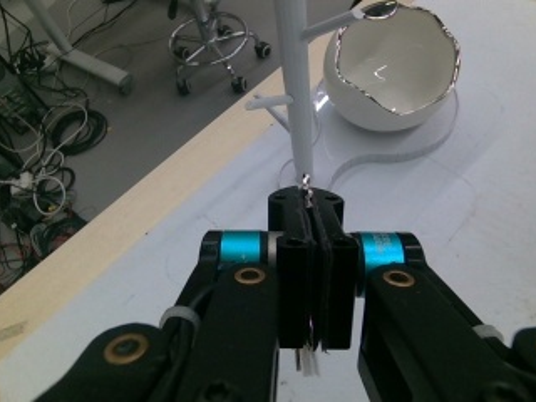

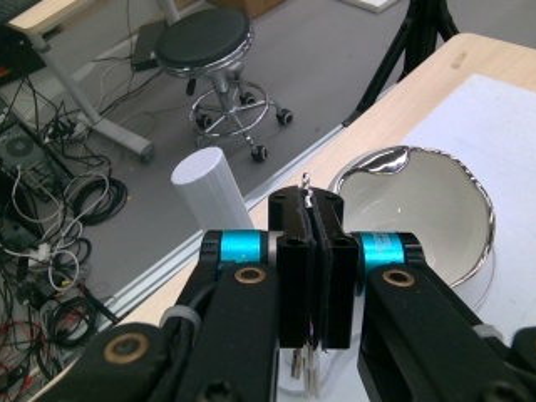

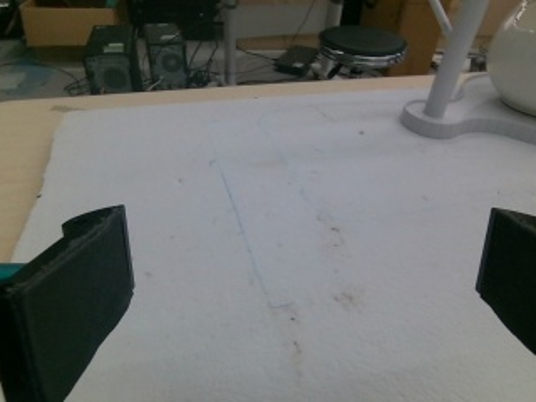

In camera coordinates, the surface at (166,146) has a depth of 31.1 centimeters.
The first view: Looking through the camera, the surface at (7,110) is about 136.2 centimeters away.
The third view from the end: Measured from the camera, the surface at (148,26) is 172.3 centimeters away.
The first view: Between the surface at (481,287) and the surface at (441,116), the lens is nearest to the surface at (481,287).
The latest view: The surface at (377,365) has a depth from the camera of 17.4 centimeters.
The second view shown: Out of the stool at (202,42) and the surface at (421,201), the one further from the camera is the stool at (202,42).
